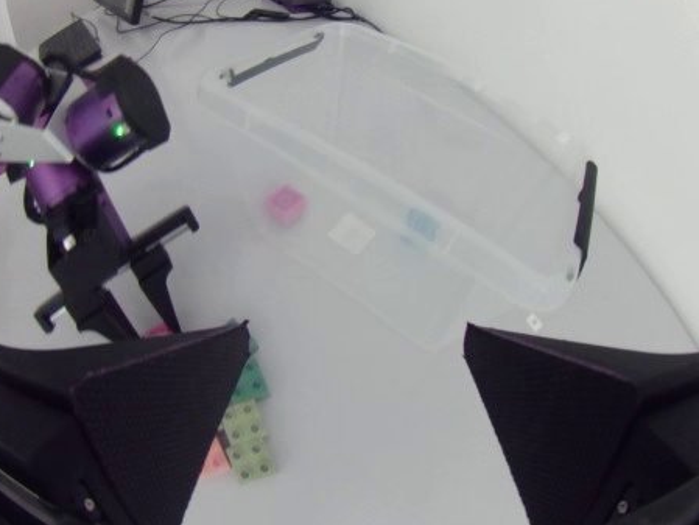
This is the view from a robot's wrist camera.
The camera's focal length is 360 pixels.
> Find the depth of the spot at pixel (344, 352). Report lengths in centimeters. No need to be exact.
31 cm
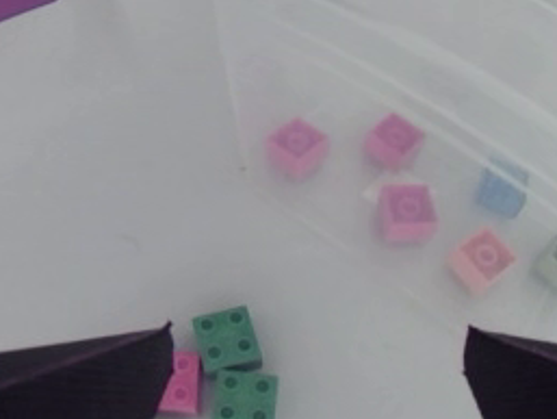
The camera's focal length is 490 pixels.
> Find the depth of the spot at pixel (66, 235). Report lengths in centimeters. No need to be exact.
31 cm
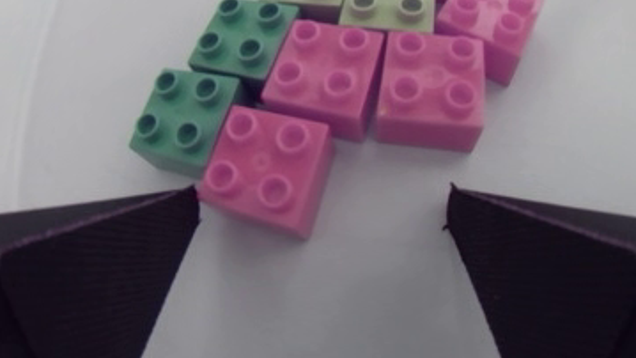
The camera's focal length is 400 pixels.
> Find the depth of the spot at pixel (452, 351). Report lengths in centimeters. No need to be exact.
11 cm
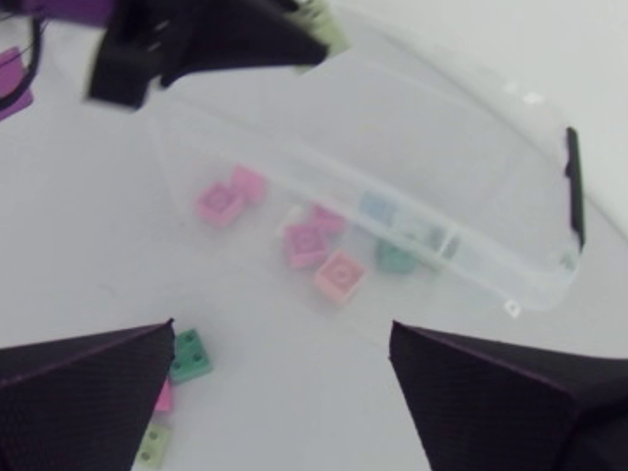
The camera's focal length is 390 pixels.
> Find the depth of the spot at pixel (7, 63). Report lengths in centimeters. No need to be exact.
47 cm
